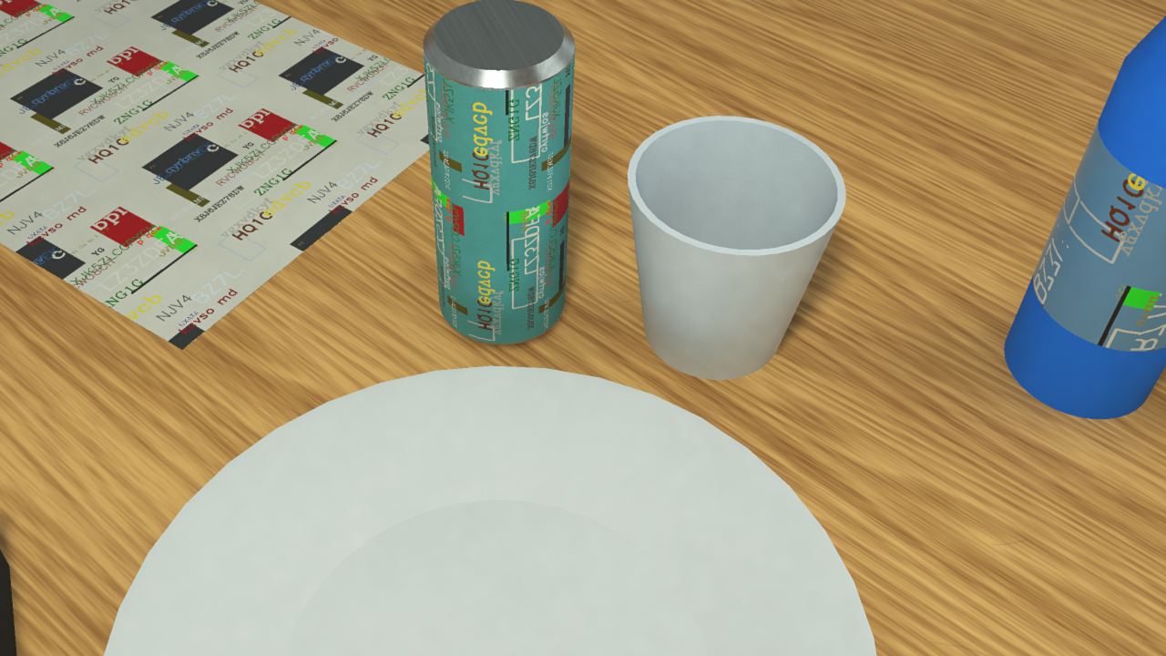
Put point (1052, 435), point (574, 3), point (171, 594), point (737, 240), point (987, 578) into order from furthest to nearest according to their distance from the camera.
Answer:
point (574, 3), point (737, 240), point (1052, 435), point (987, 578), point (171, 594)

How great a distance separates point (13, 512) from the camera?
43.6 cm

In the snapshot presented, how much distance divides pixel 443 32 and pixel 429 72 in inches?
0.60

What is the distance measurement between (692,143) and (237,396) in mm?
206

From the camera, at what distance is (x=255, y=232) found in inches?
21.40

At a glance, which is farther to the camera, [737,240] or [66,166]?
[66,166]

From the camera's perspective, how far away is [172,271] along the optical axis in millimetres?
524

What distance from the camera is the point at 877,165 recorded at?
1.954 feet

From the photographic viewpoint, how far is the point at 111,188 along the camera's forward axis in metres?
0.561

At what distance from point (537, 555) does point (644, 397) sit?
0.074 m

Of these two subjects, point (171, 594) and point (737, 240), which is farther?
point (737, 240)

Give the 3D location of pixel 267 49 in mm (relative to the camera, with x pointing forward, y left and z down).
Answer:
(643, 167, -147)

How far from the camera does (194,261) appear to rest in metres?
0.529

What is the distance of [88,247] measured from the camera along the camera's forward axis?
1.748ft

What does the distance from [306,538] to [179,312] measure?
0.448 ft

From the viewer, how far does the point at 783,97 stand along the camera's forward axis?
0.632 meters

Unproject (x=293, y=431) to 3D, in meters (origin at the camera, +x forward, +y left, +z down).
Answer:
(0.443, 0.105, 0.038)
